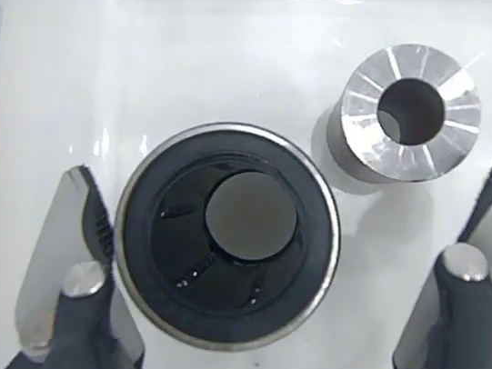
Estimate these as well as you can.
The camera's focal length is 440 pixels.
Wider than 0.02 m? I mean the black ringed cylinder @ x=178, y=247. yep
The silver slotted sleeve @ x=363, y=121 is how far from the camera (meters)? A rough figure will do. The camera is 0.12 m from the silver slotted sleeve @ x=363, y=121.
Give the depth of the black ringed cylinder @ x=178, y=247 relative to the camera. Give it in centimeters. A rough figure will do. About 11 cm from the camera.
